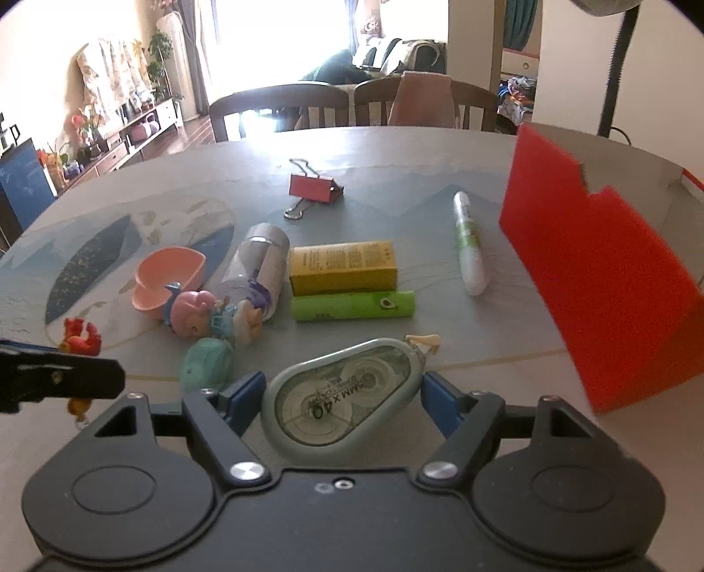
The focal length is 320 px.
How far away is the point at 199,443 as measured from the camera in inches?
2.61

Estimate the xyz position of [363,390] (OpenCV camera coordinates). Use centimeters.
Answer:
(0.7, 3.6, 12.6)

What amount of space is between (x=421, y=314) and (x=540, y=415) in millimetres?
142

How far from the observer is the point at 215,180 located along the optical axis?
15.19 inches

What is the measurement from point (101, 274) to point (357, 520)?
343 mm

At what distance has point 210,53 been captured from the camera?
3274 millimetres

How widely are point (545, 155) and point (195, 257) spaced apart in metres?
0.275

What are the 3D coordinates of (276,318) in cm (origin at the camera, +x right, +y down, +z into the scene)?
(-4.6, 1.2, 21.5)

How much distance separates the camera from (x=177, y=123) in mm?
3421

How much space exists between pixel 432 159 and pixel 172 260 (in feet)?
1.092

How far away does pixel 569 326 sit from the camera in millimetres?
180

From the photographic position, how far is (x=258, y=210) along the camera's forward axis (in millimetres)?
319

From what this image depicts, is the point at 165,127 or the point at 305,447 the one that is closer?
the point at 305,447

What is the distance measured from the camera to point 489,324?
7.99 inches

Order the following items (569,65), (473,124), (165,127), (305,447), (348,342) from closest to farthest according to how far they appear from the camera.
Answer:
(305,447) < (348,342) < (569,65) < (473,124) < (165,127)

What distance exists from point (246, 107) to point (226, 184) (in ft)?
2.096

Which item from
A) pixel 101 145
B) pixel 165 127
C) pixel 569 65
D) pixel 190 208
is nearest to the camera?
pixel 190 208

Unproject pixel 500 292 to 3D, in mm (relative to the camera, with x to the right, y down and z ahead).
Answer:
(114, -5, 222)

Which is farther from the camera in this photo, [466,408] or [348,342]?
[348,342]

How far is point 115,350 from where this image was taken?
20.2cm

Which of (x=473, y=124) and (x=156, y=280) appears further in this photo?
(x=473, y=124)

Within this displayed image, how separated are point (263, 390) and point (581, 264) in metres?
0.192

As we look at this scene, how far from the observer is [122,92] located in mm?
2389
